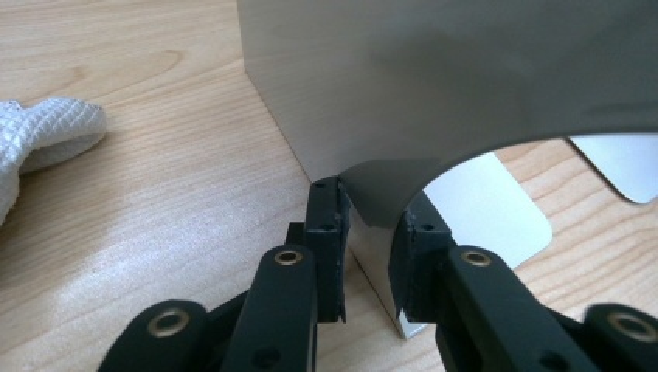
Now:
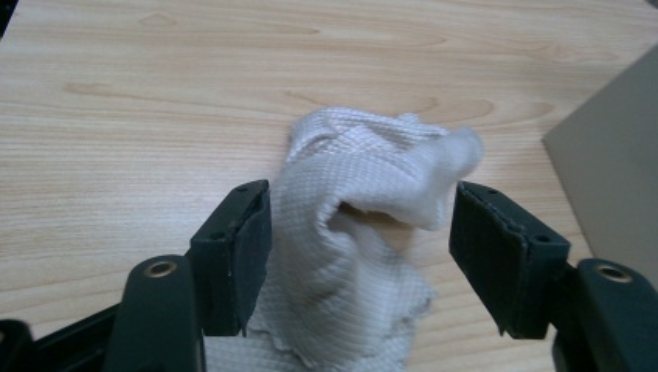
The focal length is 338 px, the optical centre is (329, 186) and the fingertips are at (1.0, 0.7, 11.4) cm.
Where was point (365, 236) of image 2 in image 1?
out of view
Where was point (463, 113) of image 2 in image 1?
[128, 78]
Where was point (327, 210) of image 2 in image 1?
out of view
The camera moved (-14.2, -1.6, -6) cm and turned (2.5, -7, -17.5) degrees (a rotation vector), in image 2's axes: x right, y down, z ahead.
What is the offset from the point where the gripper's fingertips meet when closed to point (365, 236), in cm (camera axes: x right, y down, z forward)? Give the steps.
Same point in image 1: out of view, so can't triangulate
Depth by eye ≈ 15.7 cm
Right of the camera = (x - centre x) · depth / focal length = (365 - 329) · 15.7 / 338 = 1.7 cm
Down from the camera = (y - centre y) · depth / focal length = (236 - 186) · 15.7 / 338 = 2.3 cm
From the fingertips = (right, down, depth) - fingertips = (1.7, 2.3, 15.7) - (1.0, 0.7, 11.4) = (0.7, 1.6, 4.3) cm
If I closed now, would that point be between the fingertips? no
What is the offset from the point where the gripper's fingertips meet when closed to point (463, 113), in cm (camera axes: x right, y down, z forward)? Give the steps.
Same point in image 1: (128, 78)
Lens distortion: small
With the camera's turn undone = (128, 78) rotated by (-2.5, 7, 17.5) degrees = (218, 54)
Disparity in x = 218 - 463 = -245 px
Pixels from centre = 218 - 329 = -111 px
Depth = (focal length · move right - pixels from centre · move ahead) / disparity = (338 · (-14.2) - (-111) · (-6)) / (-245) = (-4799.6 - 666) / (-245) = -5465.6 / (-245) = 22.3 cm
Right of the camera = (x - centre x) · depth / focal length = (463 - 329) · 22.3 / 338 = 8.8 cm
Down from the camera = (y - centre y) · depth / focal length = (113 - 186) · 22.3 / 338 = -4.8 cm
From the fingertips = (right, down, depth) - fingertips = (8.8, -4.8, 22.3) - (1.0, 0.7, 11.4) = (7.8, -5.5, 10.9) cm
If I closed now, would that point be between the fingertips? no
